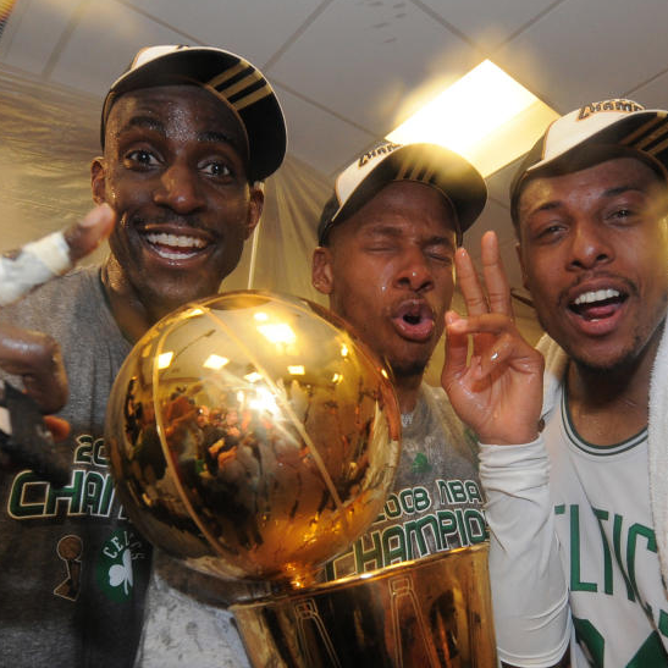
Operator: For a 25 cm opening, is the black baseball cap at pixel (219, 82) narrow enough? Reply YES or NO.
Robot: YES
